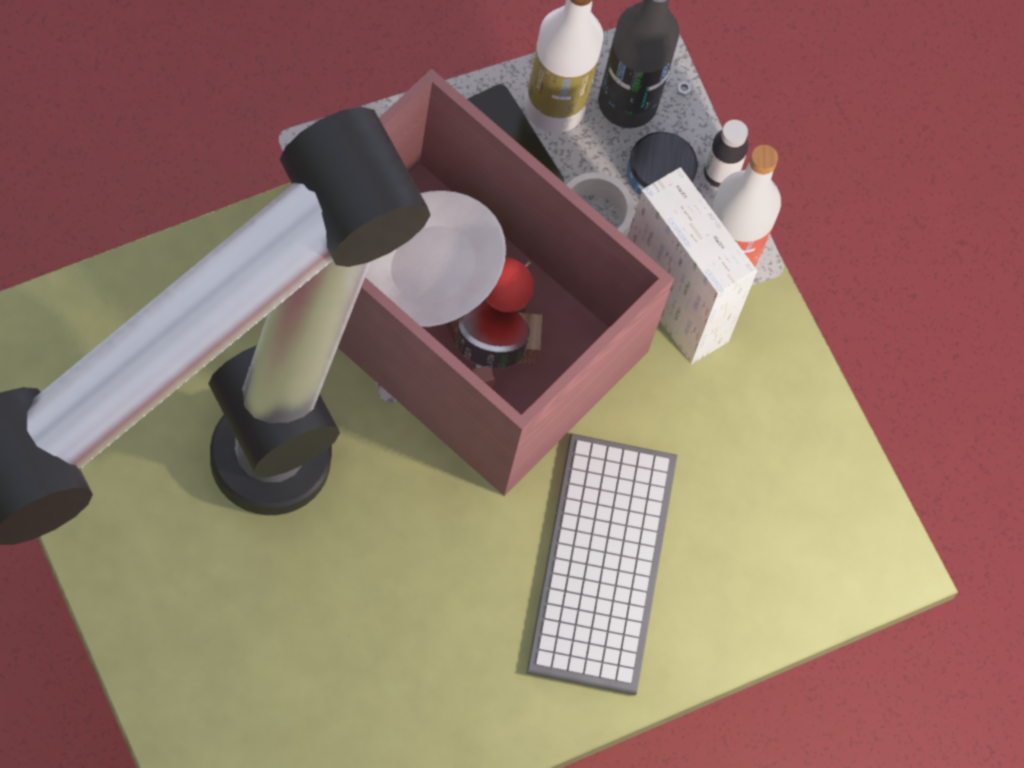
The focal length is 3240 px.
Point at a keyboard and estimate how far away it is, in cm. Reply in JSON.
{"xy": [602, 564], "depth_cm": 379.9}
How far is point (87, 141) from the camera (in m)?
4.68
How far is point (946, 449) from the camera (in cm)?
462.9
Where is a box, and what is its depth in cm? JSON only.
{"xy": [692, 263], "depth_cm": 374.4}
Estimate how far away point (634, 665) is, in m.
3.76
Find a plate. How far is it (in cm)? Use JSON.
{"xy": [444, 261], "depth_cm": 382.6}
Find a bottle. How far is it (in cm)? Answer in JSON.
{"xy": [726, 152], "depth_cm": 393.2}
